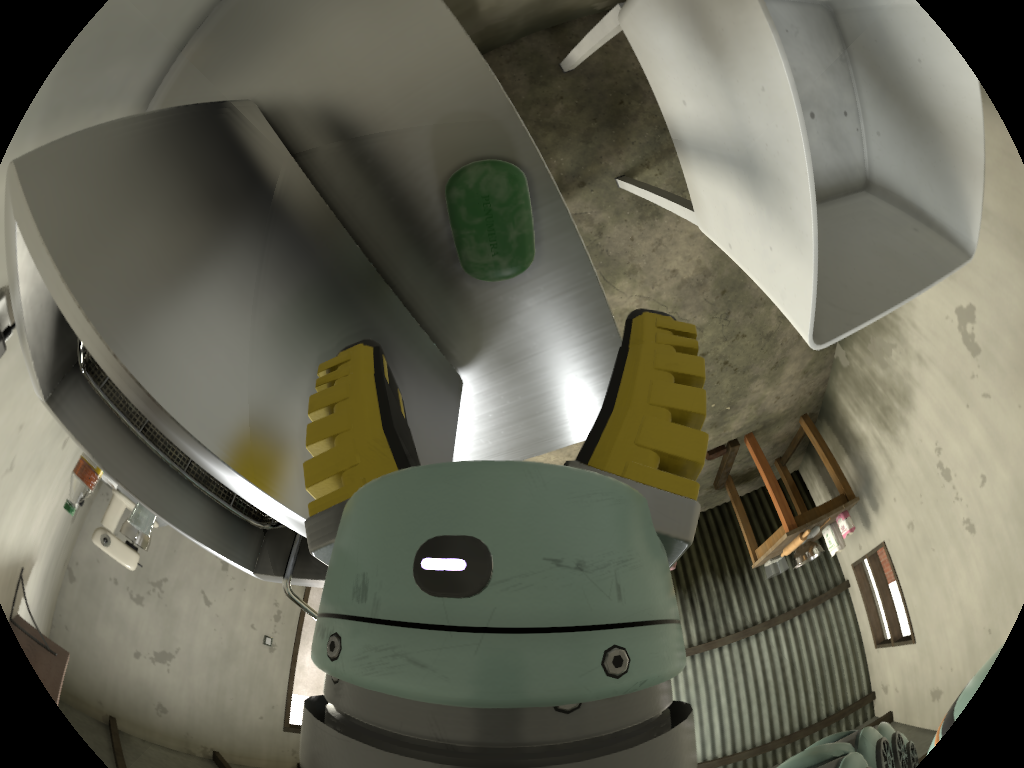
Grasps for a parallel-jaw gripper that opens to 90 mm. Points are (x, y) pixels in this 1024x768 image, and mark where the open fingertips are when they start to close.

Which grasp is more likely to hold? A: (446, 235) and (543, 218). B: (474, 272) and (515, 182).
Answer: A

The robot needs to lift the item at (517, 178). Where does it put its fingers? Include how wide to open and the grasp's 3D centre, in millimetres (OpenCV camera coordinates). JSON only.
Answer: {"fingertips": [[440, 225], [546, 210]], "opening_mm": 77, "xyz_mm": [-14, -118, 216]}

